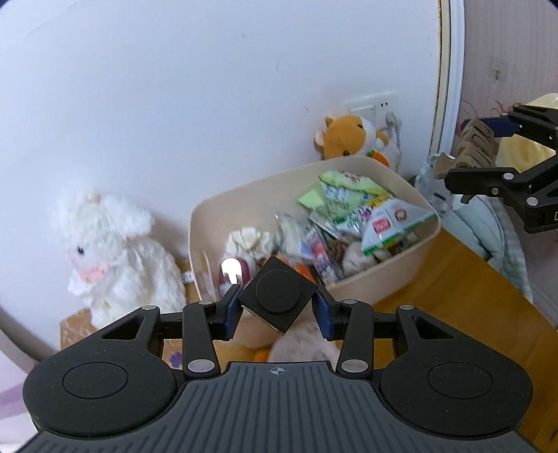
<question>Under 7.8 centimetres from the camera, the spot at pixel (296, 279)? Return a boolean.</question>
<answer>False</answer>
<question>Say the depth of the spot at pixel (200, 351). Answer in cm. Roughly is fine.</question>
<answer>Around 7 centimetres.</answer>
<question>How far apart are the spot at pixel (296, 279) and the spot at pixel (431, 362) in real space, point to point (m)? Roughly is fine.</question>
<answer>It comes to 0.08 metres.</answer>
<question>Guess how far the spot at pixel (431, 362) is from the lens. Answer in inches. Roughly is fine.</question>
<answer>About 2 inches.</answer>
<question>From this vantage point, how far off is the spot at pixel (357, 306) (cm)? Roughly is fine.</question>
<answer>Roughly 10 centimetres from the viewpoint.</answer>
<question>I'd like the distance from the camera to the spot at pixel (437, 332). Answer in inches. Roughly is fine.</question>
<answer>It's roughly 3 inches from the lens.</answer>
